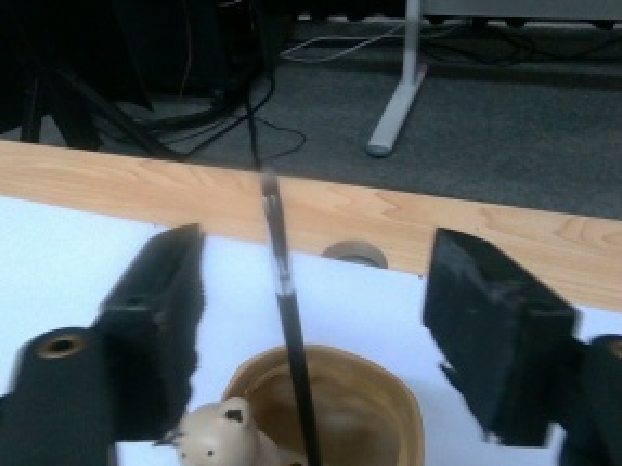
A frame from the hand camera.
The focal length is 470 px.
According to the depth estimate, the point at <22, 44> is 1.25 meters from the camera.
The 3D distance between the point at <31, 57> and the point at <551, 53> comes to 1.71 meters.
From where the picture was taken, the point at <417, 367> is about 0.27 meters away.
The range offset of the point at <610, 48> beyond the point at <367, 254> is 1.37 meters.
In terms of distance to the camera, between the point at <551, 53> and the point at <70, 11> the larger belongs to the point at <551, 53>.
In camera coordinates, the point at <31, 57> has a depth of 1.28 meters.
